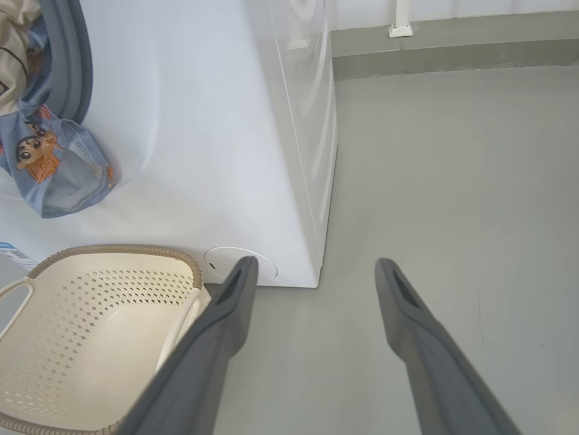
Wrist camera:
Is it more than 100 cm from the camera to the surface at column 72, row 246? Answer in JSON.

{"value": false}

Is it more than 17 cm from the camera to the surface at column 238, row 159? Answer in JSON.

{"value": true}

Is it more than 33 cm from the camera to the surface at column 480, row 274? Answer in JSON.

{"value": true}

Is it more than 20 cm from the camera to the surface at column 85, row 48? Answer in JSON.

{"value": true}

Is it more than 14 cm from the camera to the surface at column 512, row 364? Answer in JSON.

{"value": true}

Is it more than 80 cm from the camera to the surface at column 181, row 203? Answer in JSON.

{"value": false}

